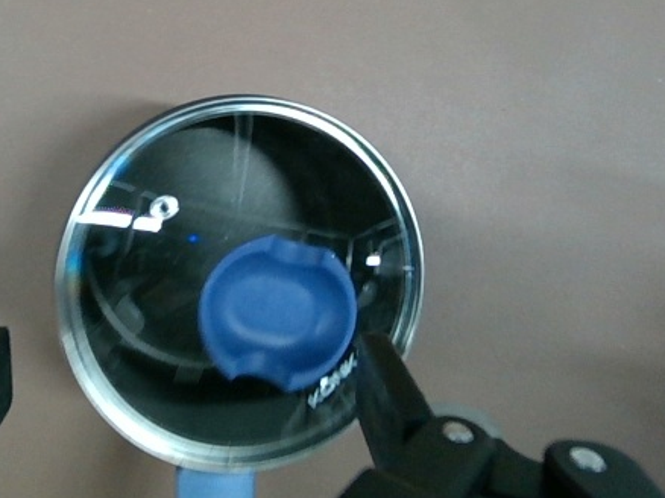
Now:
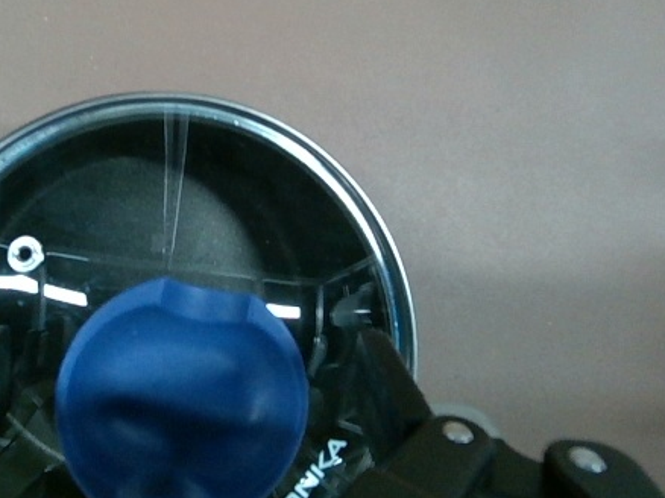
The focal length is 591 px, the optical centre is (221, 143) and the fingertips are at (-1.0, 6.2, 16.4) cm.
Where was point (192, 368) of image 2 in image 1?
[284, 293]
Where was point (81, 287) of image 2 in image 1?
[180, 229]
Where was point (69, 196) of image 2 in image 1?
[163, 156]
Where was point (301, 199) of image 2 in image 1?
[344, 175]
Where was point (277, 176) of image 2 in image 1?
[328, 158]
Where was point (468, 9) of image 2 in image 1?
[490, 23]
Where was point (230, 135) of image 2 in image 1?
[304, 130]
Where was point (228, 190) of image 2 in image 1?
[283, 160]
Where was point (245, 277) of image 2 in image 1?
[293, 228]
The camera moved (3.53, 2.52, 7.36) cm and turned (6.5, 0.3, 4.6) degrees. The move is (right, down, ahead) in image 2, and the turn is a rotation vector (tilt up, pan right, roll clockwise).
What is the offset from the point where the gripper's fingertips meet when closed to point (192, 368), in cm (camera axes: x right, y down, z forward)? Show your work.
Same point in image 1: (284, 293)
Lens distortion: small
Without the rotation = (284, 293) rotated by (-6.5, -0.3, -4.6) degrees = (298, 361)
Disparity in x = 298 - 192 = 106 px
Pixels from centre = 298 - 221 = 77 px
Depth = (focal length · move right - pixels from centre · move ahead) / disparity = (591 · 3.53 - 77 · 7.36) / 106 = (2086.23 - 566.72) / 106 = 1519.51 / 106 = 14.3 cm
Right of the camera = (x - centre x) · depth / focal length = (192 - 221) · 14.3 / 591 = -0.7 cm
Down from the camera = (y - centre y) · depth / focal length = (368 - 143) · 14.3 / 591 = 5.4 cm
Offset = (right, down, depth) - fingertips = (-0.7, 5.4, 14.3) - (-1.0, 6.2, 16.4) = (0.3, -0.8, -2.1) cm
Between the fingers? yes
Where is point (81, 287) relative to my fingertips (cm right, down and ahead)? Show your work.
Same point in image 1: (180, 229)
Lens distortion: small
Without the rotation = (180, 229) rotated by (-6.5, -0.3, -4.6) degrees = (186, 302)
Disparity in x = 186 - 81 = 105 px
Pixels from centre = 186 - 221 = -35 px
Depth = (focal length · move right - pixels from centre · move ahead) / disparity = (591 · 3.53 - (-35) · 7.36) / 105 = (2086.23 - (-257.6)) / 105 = 2343.83 / 105 = 22.3 cm
Right of the camera = (x - centre x) · depth / focal length = (81 - 221) · 22.3 / 591 = -5.3 cm
Down from the camera = (y - centre y) · depth / focal length = (287 - 143) · 22.3 / 591 = 5.4 cm
Offset = (right, down, depth) - fingertips = (-5.3, 5.4, 22.3) - (-1.0, 6.2, 16.4) = (-4.3, -0.8, 5.9) cm
Between the fingers? no
